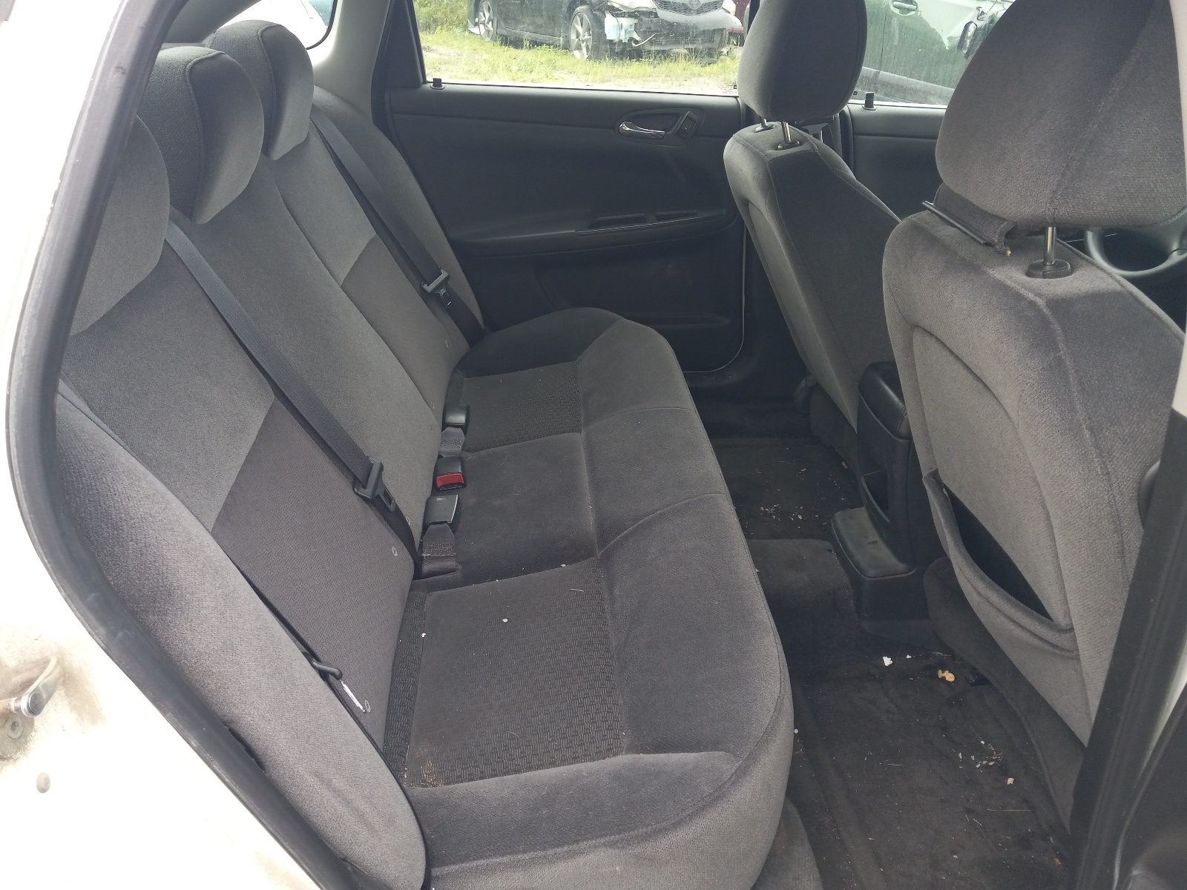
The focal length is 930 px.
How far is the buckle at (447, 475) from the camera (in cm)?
151.3
